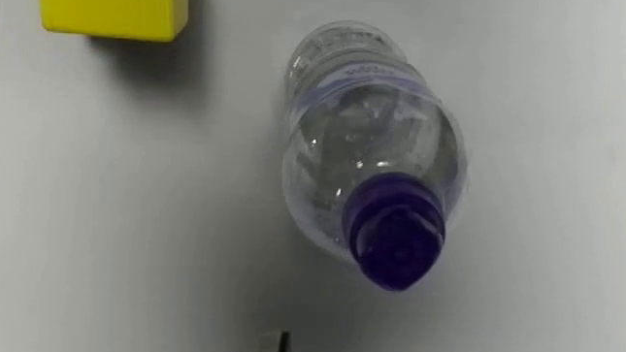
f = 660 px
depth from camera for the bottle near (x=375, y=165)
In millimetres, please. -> 230 millimetres.
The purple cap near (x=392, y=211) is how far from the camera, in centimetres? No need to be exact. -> The purple cap near (x=392, y=211) sits about 20 centimetres away.
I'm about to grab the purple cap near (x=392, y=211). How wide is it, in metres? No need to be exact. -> Approximately 0.03 metres.
